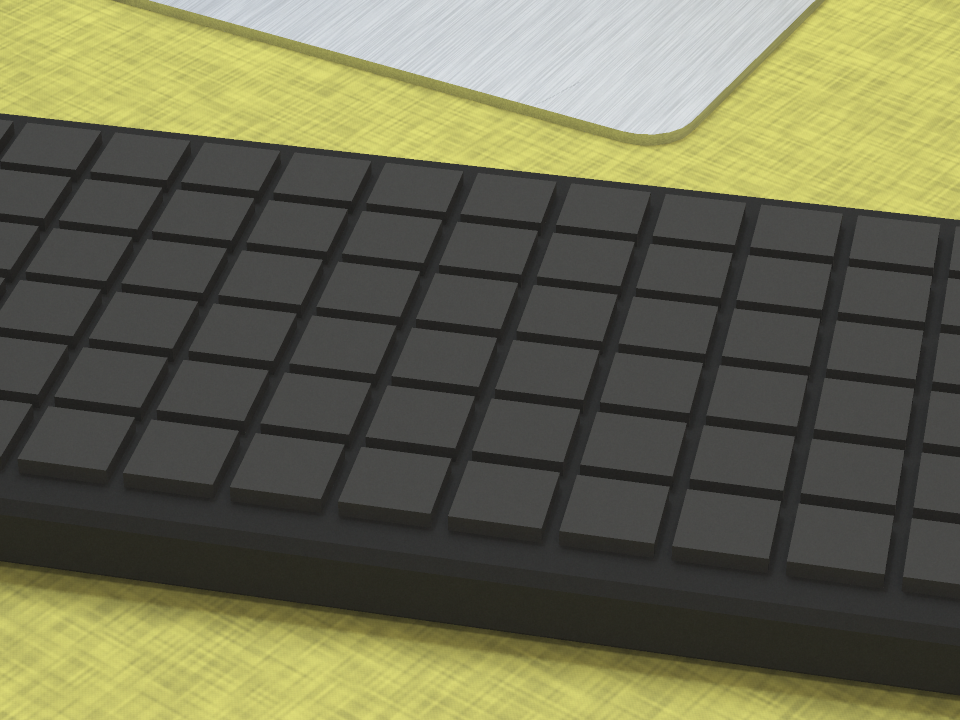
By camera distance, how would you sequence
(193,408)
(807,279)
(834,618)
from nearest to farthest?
(834,618) → (193,408) → (807,279)

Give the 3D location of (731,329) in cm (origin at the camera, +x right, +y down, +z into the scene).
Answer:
(4.6, -0.6, 52.4)

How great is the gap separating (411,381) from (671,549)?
0.208 ft

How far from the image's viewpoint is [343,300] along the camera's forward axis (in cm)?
53.2

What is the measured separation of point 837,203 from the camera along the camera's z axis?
59.3cm

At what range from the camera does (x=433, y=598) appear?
47.6 cm

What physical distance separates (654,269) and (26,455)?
0.414 ft

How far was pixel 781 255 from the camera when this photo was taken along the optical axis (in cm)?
54.7

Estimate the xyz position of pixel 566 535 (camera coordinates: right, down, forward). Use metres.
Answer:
(0.014, 0.029, 0.474)

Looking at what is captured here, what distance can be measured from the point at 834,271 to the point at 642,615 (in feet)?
0.35

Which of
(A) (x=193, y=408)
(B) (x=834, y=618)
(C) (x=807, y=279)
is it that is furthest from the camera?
(C) (x=807, y=279)

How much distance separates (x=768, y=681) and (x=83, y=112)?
232 mm

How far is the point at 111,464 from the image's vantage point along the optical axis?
491mm

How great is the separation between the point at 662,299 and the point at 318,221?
7.0 cm

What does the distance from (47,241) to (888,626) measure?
0.19 metres

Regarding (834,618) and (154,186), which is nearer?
(834,618)

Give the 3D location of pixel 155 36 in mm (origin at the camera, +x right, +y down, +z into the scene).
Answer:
(-74, -74, 654)

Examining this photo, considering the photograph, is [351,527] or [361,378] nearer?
[351,527]

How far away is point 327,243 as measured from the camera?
1.799 ft

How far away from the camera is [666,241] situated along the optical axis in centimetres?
55.1

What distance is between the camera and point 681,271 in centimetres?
54.0

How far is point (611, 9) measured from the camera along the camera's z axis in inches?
25.96
